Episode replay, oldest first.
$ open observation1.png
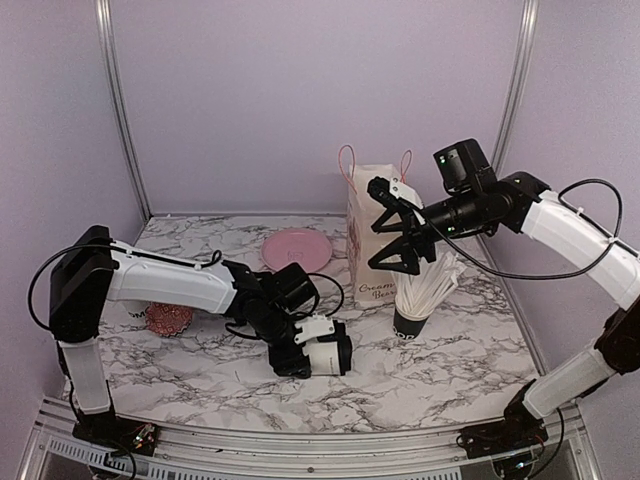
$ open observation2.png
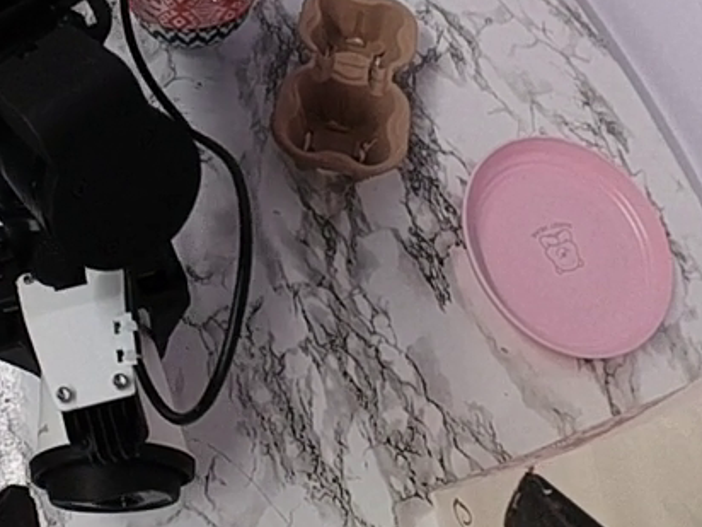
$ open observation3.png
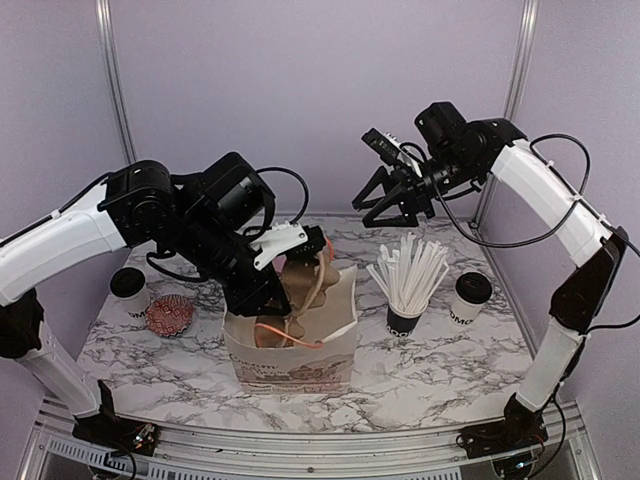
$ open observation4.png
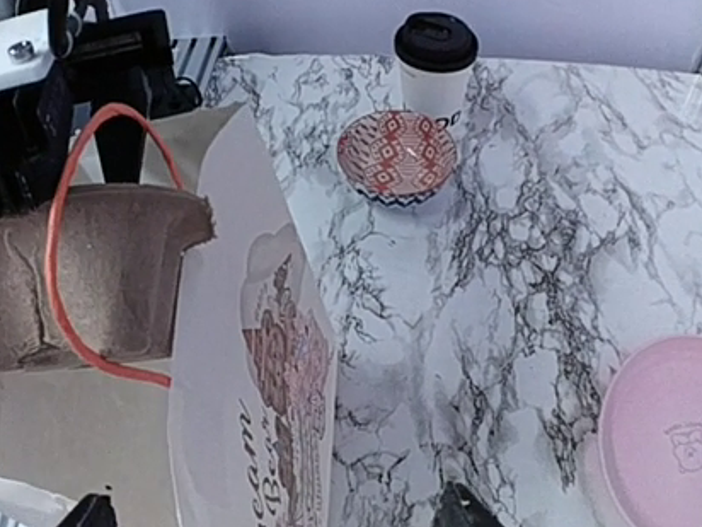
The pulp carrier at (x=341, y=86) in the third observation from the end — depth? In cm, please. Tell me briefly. 46.2 cm.
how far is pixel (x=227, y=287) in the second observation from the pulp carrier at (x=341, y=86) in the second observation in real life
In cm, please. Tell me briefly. That's roughly 18.7 cm.
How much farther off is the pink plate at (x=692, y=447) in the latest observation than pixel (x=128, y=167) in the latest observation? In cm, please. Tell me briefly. About 23.5 cm.
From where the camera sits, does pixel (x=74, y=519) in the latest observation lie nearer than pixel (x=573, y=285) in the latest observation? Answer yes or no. yes
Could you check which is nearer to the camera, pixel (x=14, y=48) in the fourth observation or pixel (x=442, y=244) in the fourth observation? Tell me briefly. Pixel (x=14, y=48) in the fourth observation.
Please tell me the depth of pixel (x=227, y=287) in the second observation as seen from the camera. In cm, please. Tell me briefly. Maybe 40.8 cm.
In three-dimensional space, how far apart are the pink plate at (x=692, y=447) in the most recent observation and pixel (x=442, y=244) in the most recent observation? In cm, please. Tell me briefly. My estimate is 30.4 cm.
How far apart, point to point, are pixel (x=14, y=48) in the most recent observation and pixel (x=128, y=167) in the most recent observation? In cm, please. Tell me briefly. ~8.1 cm
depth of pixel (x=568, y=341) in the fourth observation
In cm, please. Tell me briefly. Approximately 50.4 cm.
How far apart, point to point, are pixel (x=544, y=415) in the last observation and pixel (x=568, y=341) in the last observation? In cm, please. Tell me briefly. Around 7.4 cm, point to point.
